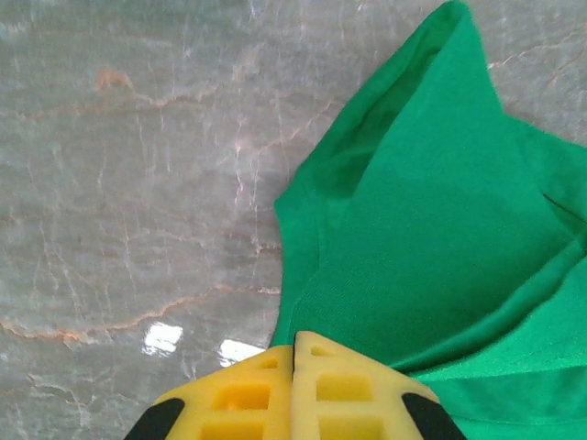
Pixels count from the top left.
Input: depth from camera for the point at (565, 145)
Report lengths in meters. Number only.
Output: 0.212
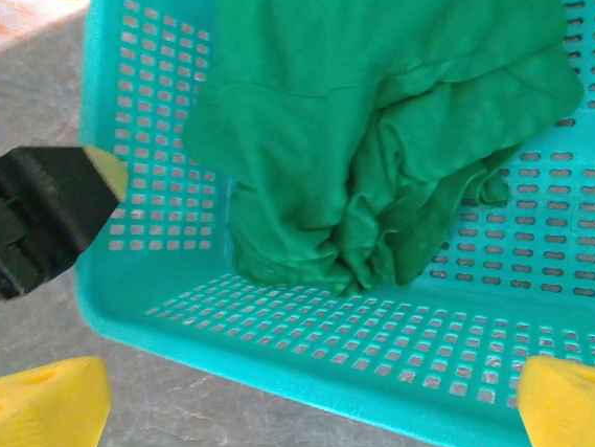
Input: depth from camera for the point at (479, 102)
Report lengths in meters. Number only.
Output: 0.201
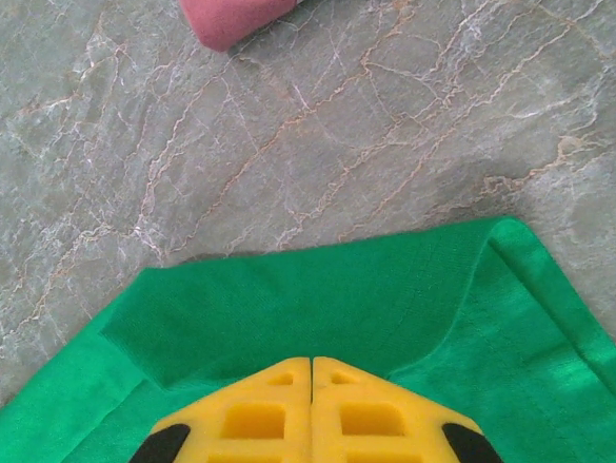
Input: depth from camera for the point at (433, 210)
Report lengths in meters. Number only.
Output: 0.135
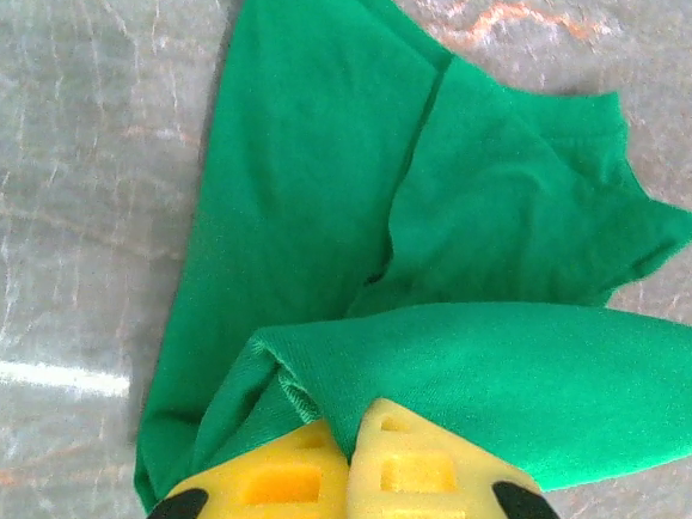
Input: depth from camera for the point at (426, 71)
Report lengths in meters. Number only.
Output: 0.191
